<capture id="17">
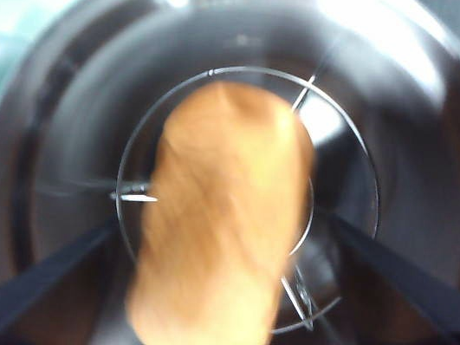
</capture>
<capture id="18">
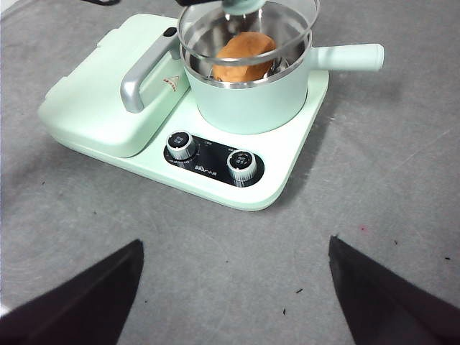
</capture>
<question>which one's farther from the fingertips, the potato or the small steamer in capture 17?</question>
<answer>the small steamer</answer>
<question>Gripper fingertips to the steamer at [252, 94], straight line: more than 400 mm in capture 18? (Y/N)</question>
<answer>N</answer>
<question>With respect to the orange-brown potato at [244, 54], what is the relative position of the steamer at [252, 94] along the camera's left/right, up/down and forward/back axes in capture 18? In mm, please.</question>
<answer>8 mm to the right, 48 mm down, 15 mm back</answer>
